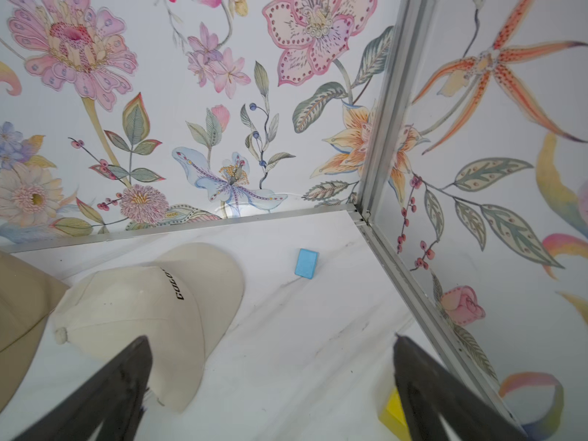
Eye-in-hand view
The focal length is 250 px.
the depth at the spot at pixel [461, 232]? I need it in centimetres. Looks like 37.6 centimetres.
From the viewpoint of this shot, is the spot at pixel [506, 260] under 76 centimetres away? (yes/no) Yes
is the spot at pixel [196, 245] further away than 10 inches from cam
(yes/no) Yes
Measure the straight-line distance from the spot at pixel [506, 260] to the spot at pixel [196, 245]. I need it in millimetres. It comes to 442 millimetres.
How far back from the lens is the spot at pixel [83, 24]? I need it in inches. Somewhere near 11.9 inches.
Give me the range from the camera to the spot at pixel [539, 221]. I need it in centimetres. 28.5 centimetres, roughly.
